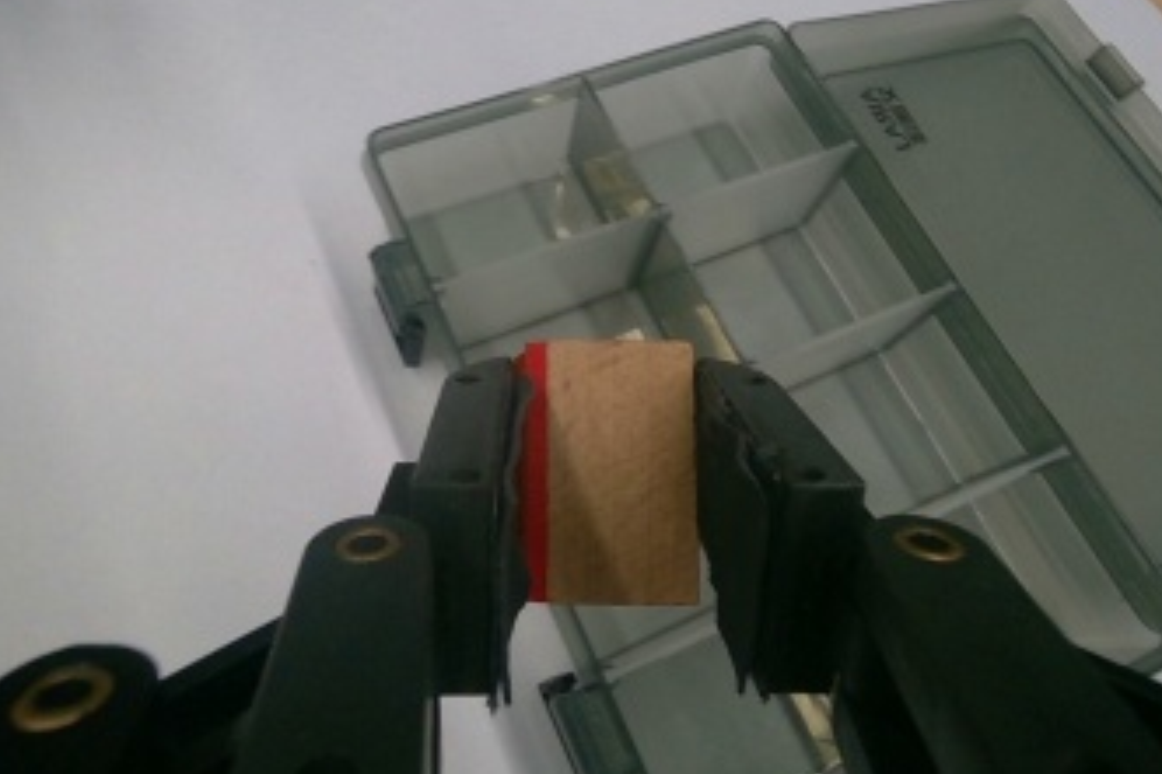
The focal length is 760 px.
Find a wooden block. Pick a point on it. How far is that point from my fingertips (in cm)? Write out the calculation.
Where the fingertips would meet: pixel (601, 415), depth ≈ 11.2 cm
Wooden block: pixel (607, 446), depth ≈ 8.8 cm
Forward = object depth - fingertip depth = 8.8 - 11.2 = -2.4 cm
Right of the fingertips ≈ -0.1 cm
Down from the fingertips ≈ 0.2 cm
Straight-line distance = √(forward² + right² + down²) = √((-2.4)² + (-0.1)² + 0.2²) = 2.4 cm
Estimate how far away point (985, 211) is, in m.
0.25
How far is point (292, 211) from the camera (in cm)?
23.7
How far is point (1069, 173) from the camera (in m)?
0.26
